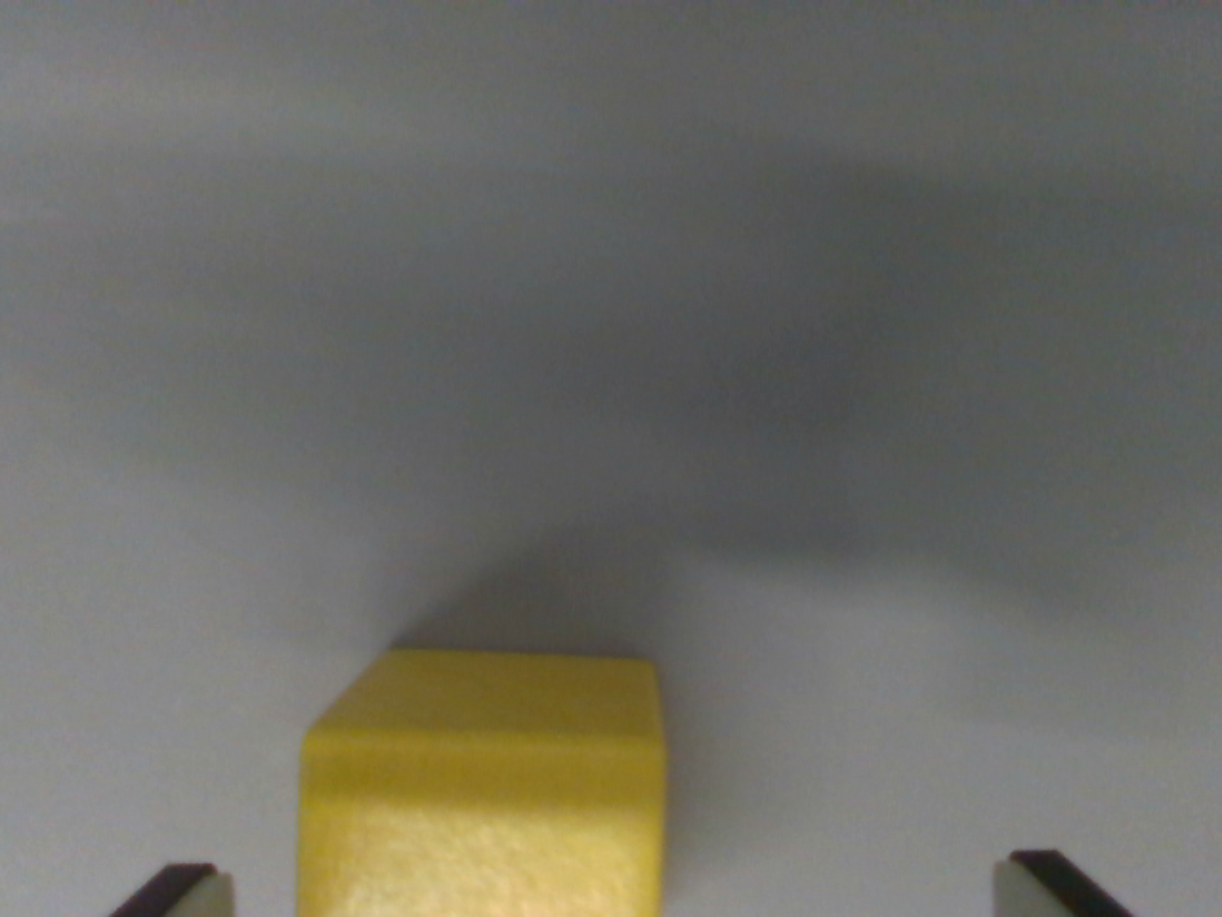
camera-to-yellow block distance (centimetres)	14
